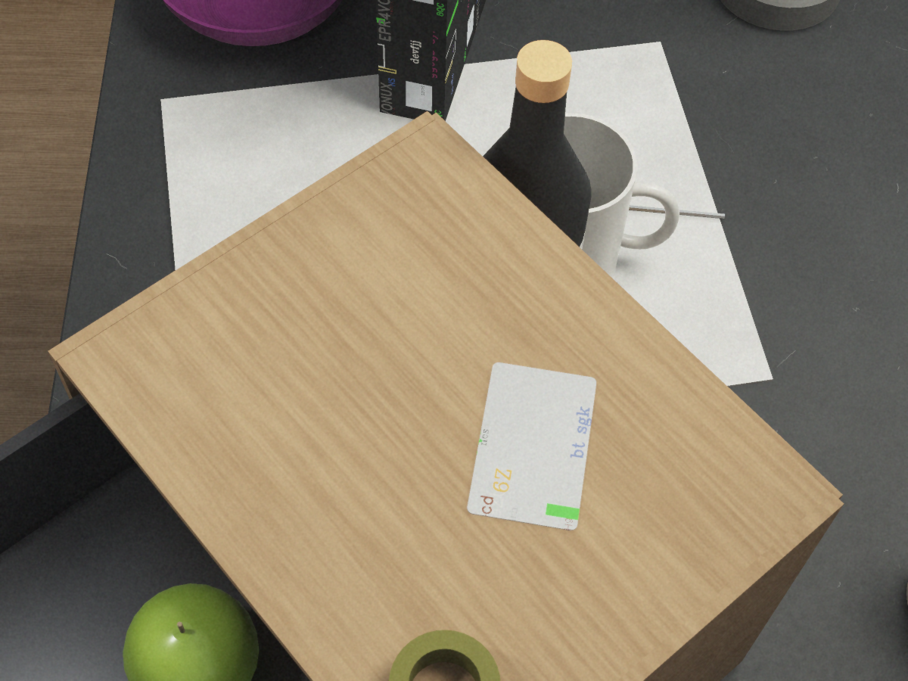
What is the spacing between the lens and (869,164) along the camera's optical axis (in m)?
1.104

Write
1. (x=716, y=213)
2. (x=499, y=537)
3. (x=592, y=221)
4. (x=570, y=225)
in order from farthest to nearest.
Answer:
(x=716, y=213)
(x=592, y=221)
(x=570, y=225)
(x=499, y=537)

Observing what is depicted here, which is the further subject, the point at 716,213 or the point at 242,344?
the point at 716,213

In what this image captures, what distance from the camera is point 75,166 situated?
1.841 meters

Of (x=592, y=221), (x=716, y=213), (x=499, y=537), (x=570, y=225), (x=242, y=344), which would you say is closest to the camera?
(x=499, y=537)

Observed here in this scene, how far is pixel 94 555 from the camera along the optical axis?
77.8 centimetres

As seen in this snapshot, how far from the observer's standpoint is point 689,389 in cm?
70.9

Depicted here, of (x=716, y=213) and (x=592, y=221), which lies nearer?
(x=592, y=221)

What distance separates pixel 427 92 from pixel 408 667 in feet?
1.898

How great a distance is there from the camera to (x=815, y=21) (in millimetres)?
1170

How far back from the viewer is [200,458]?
0.682 m

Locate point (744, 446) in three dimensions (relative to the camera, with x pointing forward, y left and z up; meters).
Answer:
(0.693, -0.146, -0.053)

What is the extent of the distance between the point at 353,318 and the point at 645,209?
407mm

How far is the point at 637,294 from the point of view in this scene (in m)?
1.032

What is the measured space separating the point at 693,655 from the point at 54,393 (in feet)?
1.673

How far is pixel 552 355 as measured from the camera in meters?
0.717

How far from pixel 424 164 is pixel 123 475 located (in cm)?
25.1

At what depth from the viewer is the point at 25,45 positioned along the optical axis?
1.948m

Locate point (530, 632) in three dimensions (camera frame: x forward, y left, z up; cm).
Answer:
(64.0, -3.6, -13.6)

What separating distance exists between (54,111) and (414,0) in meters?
1.031

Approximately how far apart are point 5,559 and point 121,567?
0.065 meters

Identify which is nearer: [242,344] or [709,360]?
[242,344]

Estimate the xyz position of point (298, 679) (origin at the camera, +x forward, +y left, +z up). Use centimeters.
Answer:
(74.4, 8.4, -18.3)
